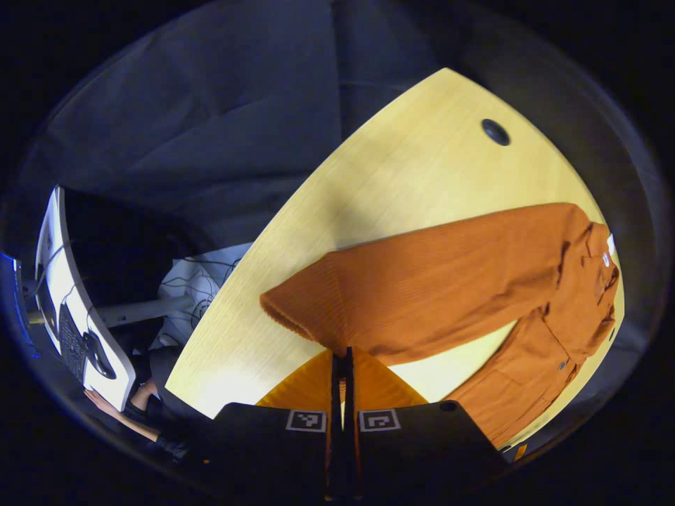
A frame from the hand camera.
The spot at pixel (218, 169) closer than 1 meter to the lens? yep
What distance separates the spot at pixel (331, 281) from the camera (meters)? Just the number. 0.184
Is the spot at pixel (233, 363) at less than 0.086 meters from the camera? nope
Estimate, in the real 3D scene, the distance from the spot at pixel (331, 281) to the spot at pixel (467, 324). I need it in meters. Just the number. 0.149
How far apart, point to point, are the spot at pixel (233, 363) and the spot at pixel (376, 223) (meters)? Just the number. 0.215
